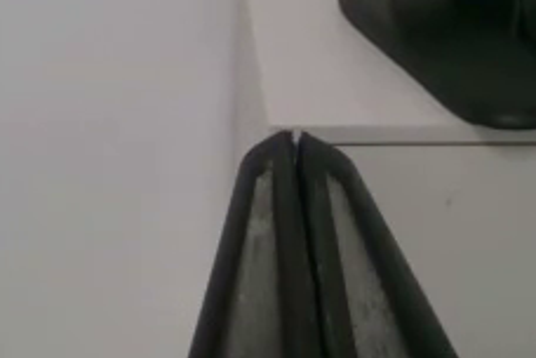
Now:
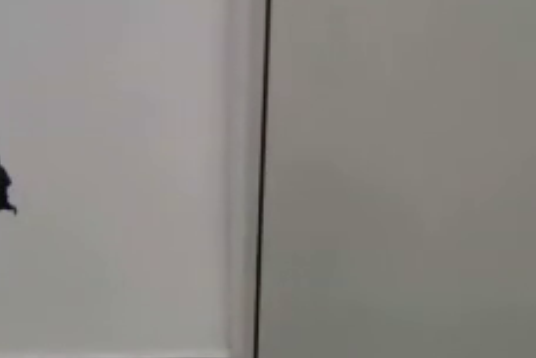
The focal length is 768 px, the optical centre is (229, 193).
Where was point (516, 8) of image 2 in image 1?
[528, 317]
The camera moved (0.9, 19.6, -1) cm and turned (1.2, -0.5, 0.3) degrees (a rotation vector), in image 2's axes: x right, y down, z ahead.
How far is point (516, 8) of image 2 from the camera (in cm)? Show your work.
In image 1: (528, 317)
Lens distortion: small
Without the rotation = (528, 317) rotated by (-1.2, 0.5, -0.3) degrees = (538, 332)
Disparity in y = 332 - 8 = 324 px
Pixels from centre = 332 - 193 = 139 px
Depth = (focal length * move down - pixels from centre * move ahead) / disparity = (768 * 19.6 - 139 * (-1)) / 324 = (15052.8 - (-139)) / 324 = 15191.8 / 324 = 46.9 cm
